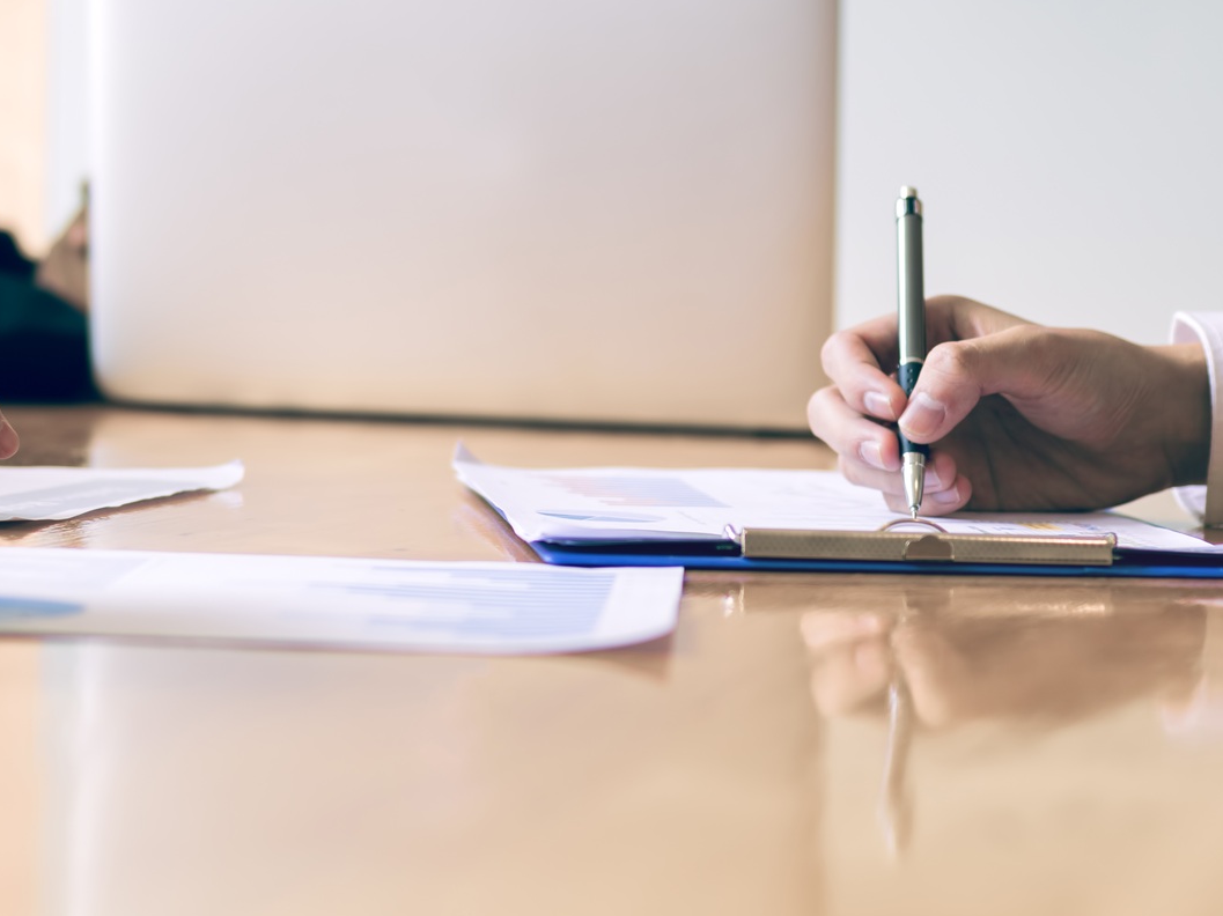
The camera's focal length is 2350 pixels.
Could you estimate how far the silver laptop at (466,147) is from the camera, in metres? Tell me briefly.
The silver laptop at (466,147) sits 1.155 m from the camera.
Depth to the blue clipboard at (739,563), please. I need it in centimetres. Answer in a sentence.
The z-distance from the camera to the blue clipboard at (739,563) is 67.9 cm.
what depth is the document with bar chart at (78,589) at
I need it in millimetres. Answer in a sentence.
The estimated depth of the document with bar chart at (78,589) from the camera is 585 mm.
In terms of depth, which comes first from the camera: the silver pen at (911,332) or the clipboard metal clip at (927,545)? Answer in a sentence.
Between the silver pen at (911,332) and the clipboard metal clip at (927,545), the one that comes first in depth is the clipboard metal clip.
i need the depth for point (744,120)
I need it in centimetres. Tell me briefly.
Point (744,120) sits 114.7 cm from the camera.
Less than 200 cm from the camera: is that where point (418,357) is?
Yes
